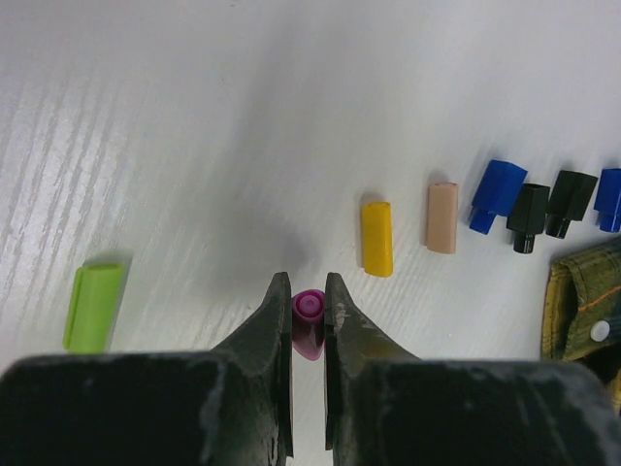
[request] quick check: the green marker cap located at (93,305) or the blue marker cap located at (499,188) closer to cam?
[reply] The green marker cap
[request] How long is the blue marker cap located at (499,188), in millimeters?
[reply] 33 mm
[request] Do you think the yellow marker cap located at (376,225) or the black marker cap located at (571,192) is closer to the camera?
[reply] The yellow marker cap
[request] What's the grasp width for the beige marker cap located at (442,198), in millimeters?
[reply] 12 mm
